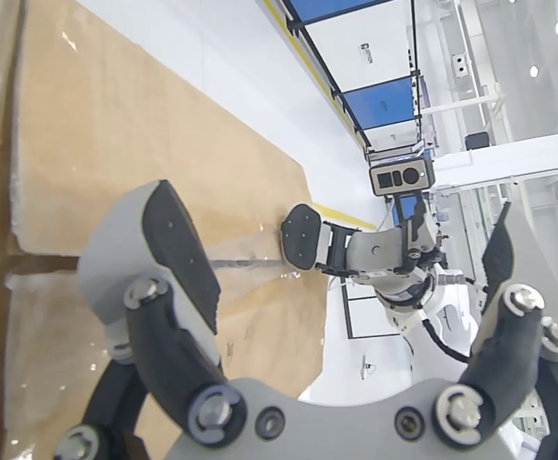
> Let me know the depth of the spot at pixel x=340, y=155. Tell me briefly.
Somewhere near 3.75 meters.
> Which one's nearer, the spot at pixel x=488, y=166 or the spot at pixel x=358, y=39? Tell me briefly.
Should be the spot at pixel x=358, y=39.
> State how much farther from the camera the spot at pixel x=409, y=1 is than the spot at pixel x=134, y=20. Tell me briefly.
Approximately 1.21 meters.
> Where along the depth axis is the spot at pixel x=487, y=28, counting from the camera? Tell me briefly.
5.11 meters.
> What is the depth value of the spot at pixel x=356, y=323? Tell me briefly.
Depth: 3.16 meters.
